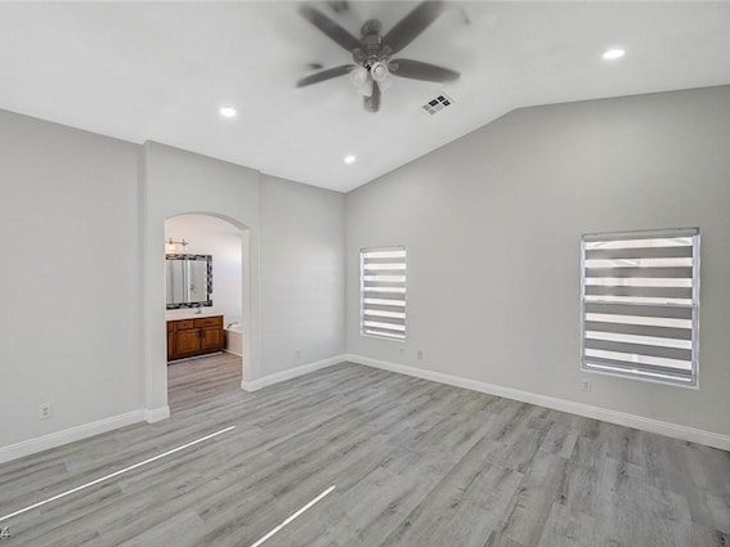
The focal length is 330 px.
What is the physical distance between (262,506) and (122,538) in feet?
2.72

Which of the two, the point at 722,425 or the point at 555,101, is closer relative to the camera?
the point at 722,425

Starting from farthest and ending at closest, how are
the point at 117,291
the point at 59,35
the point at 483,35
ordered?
the point at 117,291, the point at 483,35, the point at 59,35

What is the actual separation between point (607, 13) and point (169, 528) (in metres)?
4.65

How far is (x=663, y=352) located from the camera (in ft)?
11.6

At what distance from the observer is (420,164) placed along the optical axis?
5122 mm

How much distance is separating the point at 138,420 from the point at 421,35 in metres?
4.62

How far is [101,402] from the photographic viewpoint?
3.26 meters

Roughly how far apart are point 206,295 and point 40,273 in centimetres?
416

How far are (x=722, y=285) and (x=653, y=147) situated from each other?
1.46 meters

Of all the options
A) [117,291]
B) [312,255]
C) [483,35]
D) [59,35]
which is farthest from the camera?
[312,255]

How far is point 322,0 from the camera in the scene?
2.26m

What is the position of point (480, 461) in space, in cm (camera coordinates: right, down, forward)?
(99, 162, 293)

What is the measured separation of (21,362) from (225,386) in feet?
7.45

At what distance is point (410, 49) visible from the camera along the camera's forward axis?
2864 millimetres

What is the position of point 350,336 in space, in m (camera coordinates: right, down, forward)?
(-0.27, 1.13, 6.00)

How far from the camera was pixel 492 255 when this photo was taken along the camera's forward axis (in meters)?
4.47

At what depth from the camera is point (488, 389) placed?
4483 mm

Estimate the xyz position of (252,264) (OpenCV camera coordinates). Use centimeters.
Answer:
(-157, -13, 459)

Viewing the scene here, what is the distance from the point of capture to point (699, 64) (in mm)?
3015

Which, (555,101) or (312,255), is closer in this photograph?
(555,101)

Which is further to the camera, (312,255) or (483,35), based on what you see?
(312,255)

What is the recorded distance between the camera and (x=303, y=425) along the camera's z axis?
11.5 feet
